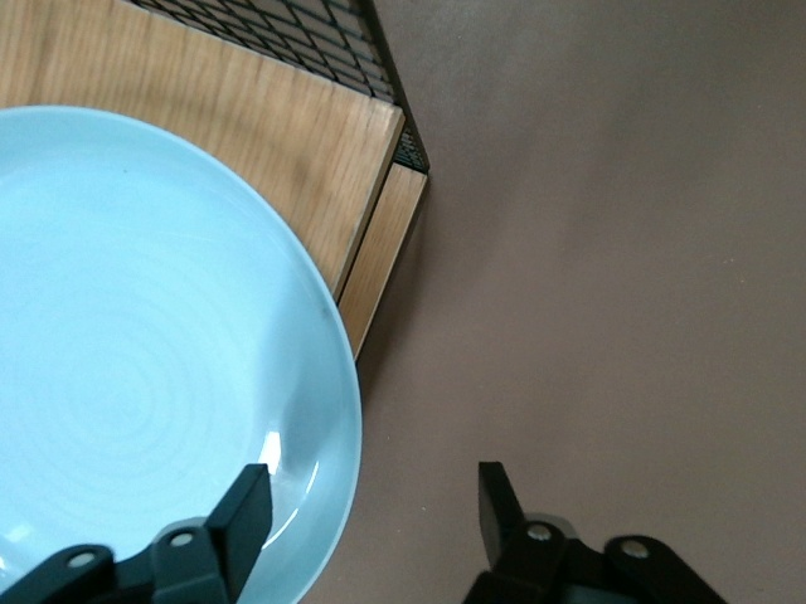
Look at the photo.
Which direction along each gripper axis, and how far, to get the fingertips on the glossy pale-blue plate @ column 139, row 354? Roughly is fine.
The fingertips need to go 8 cm left, 4 cm up and 0 cm forward.
